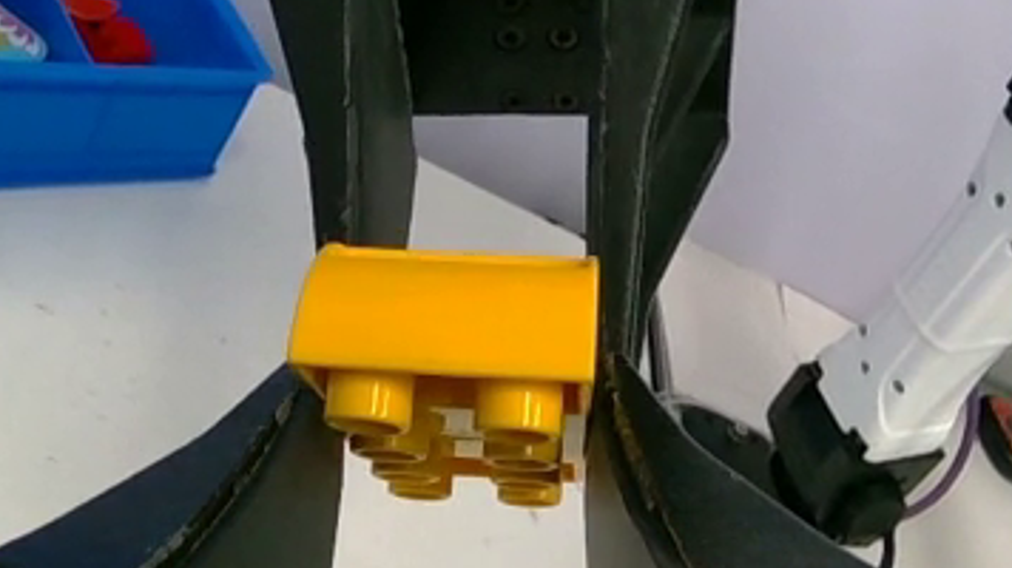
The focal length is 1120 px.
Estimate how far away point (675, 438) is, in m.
0.108
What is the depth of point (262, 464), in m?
0.102
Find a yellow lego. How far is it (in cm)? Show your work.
Position in the image: (447, 359)
Endpoints: (296, 368), (591, 385)
Apparent size = √((591 − 296)² + (385 − 368)²) = 295 px
Physical size ≈ 3.0 cm
Depth = focal length × physical size / apparent size = 1120 × 3.0 / 295 = 11.4 cm
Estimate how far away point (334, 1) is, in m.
0.160
